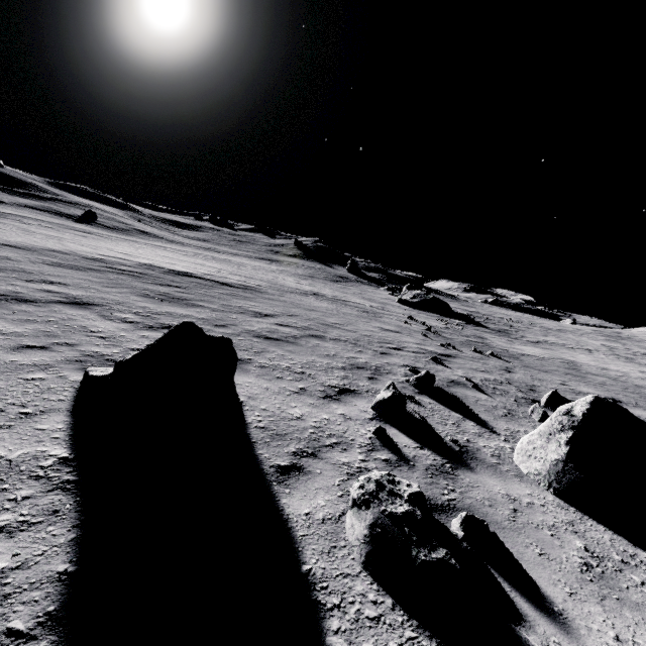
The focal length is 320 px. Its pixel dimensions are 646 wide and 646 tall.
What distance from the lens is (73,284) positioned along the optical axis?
8938mm

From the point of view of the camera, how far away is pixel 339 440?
4109 millimetres

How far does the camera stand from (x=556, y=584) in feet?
8.73

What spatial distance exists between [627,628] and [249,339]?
22.9 ft

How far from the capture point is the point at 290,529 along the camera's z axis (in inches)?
99.7

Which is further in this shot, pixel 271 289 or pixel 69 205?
pixel 69 205

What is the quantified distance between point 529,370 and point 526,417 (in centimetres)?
676

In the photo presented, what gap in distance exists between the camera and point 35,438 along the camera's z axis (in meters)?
2.81

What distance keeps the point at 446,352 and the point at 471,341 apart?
19.2 feet

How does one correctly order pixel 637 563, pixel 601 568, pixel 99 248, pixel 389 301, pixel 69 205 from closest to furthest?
pixel 601 568
pixel 637 563
pixel 99 248
pixel 389 301
pixel 69 205

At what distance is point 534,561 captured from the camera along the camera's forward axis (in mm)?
2857

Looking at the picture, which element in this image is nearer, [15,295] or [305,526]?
[305,526]

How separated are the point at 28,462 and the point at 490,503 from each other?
437cm

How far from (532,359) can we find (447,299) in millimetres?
54689

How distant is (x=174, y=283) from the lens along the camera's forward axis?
1305cm

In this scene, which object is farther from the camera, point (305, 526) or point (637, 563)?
point (637, 563)

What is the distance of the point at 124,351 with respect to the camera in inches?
205

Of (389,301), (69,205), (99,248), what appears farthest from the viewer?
(69,205)

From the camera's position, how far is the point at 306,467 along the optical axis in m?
3.38

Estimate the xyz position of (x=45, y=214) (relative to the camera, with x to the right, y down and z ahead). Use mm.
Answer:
(-29675, -11621, 34594)

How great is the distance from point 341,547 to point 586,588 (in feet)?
6.99

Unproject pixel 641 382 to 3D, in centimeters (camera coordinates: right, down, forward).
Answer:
(1655, 307, 1678)

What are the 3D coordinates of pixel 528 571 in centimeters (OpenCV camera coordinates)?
(173, 210, 272)
